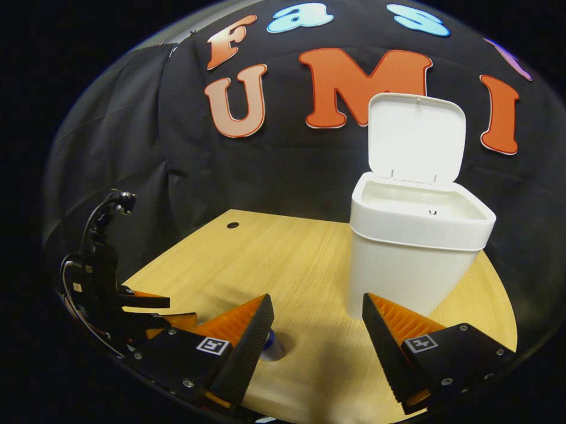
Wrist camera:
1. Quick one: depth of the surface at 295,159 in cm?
About 56.7 centimeters.
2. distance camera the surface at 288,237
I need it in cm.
About 60.7 centimeters.
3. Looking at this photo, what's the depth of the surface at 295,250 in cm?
About 53.7 centimeters.
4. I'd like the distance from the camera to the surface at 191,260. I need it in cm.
About 52.4 centimeters.
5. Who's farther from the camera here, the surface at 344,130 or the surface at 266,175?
The surface at 266,175.
